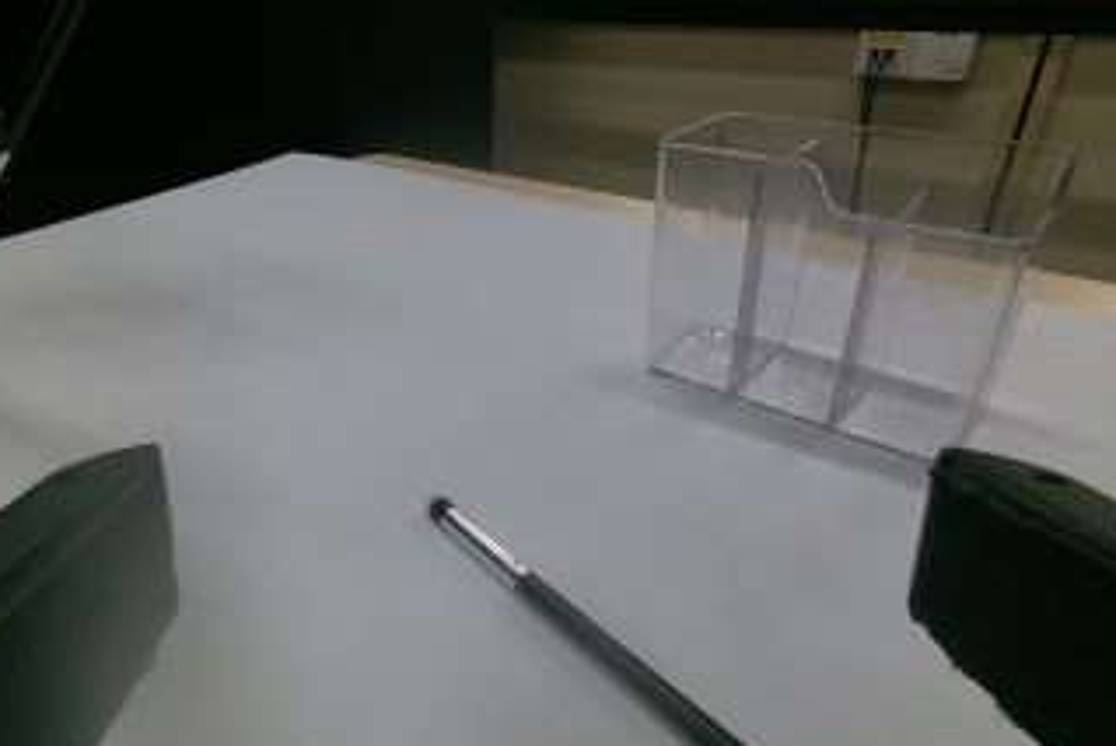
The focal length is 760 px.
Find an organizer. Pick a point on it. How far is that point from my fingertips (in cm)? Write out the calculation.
Where the fingertips would meet: pixel (531, 462), depth ≈ 11.2 cm
Organizer: pixel (844, 236), depth ≈ 25.8 cm
Ahead = object depth - fingertip depth = 25.8 - 11.2 = 14.6 cm
Right of the fingertips ≈ 11.9 cm
Down from the fingertips ≈ -6.9 cm
Total distance = √(ahead² + right² + down²) = √(14.6² + 11.9² + (-6.9)²) = 20.1 cm
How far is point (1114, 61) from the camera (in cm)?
110.5
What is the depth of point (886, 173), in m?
0.292
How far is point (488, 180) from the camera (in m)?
0.684
